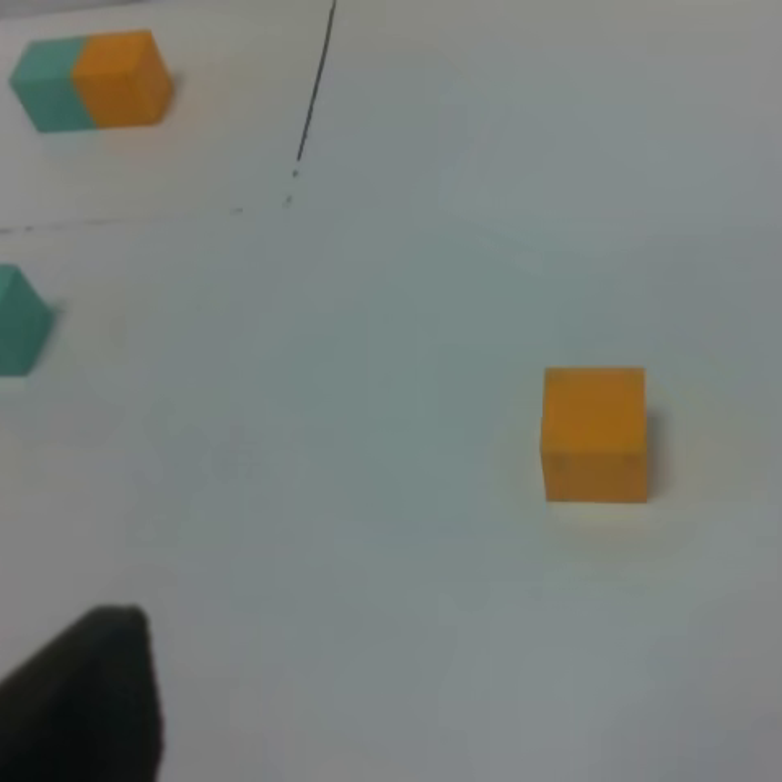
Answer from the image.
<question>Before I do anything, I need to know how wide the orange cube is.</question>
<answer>about 0.039 m</answer>
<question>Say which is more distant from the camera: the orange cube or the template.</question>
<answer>the template</answer>
